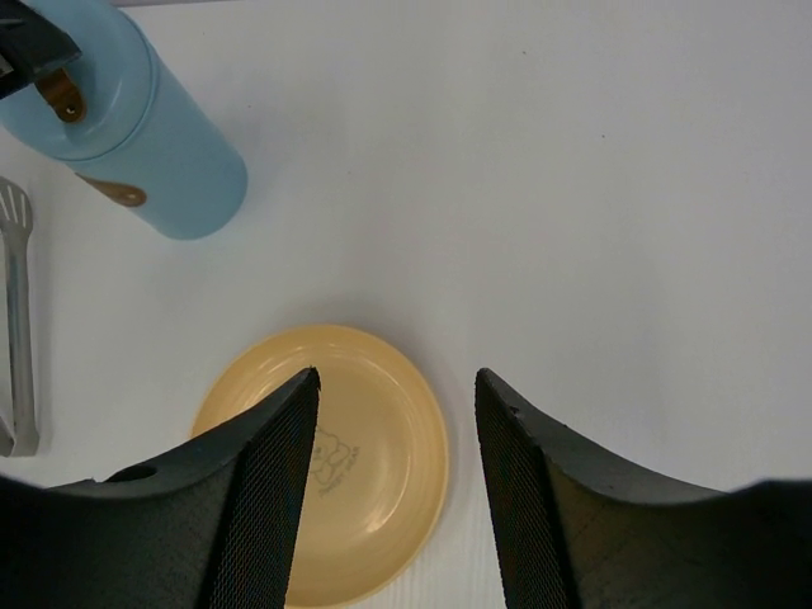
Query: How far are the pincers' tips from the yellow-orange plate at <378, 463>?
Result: 24.3 cm from the fingertips.
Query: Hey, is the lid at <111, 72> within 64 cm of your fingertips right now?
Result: yep
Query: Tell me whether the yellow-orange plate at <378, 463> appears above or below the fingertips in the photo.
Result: In the photo, the yellow-orange plate at <378, 463> is below the fingertips.
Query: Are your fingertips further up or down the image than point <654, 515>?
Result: In the image, the fingertips appear further up.
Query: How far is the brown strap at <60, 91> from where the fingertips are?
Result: 30.0 cm.
